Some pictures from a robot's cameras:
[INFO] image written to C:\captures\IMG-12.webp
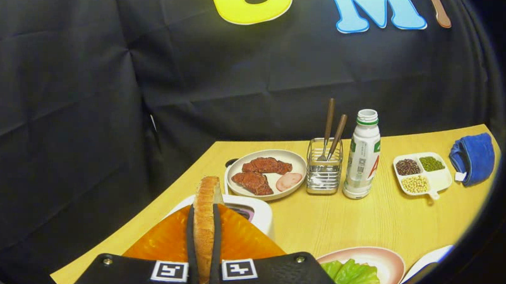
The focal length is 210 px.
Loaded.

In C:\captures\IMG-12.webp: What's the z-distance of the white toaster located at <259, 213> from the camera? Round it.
The depth is 8 in.
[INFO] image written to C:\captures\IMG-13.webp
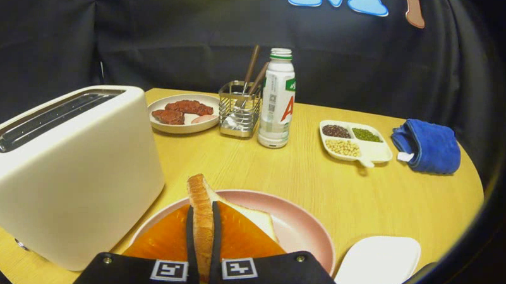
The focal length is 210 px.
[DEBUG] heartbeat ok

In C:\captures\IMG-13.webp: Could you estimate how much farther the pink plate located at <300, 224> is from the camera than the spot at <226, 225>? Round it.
Depth difference is 5 in.
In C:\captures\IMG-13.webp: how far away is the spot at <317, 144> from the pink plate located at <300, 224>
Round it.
I get 10 in.
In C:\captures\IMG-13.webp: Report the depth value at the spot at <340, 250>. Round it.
9 in, roughly.
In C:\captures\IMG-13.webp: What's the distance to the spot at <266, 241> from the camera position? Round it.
That's 4 in.
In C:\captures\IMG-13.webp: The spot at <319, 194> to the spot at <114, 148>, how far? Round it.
It's about 12 in.
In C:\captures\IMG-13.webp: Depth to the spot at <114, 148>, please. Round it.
6 in from the camera.
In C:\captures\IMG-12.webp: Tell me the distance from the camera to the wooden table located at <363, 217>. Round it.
Roughly 14 in from the viewpoint.
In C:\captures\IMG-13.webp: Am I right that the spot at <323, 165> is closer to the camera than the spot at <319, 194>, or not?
No.
